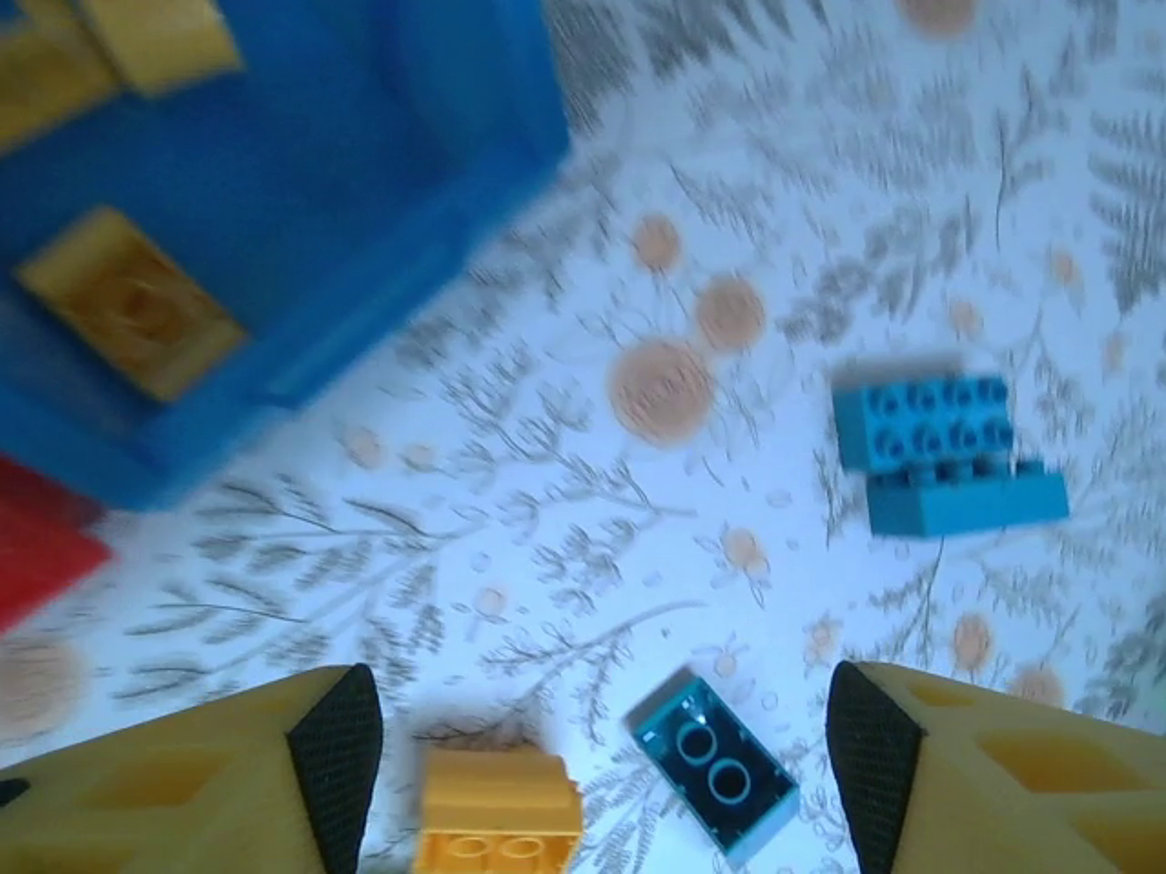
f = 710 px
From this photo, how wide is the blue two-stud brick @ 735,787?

Looks like 1.2 in.

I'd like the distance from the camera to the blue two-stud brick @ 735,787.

The blue two-stud brick @ 735,787 sits about 8.9 in away.

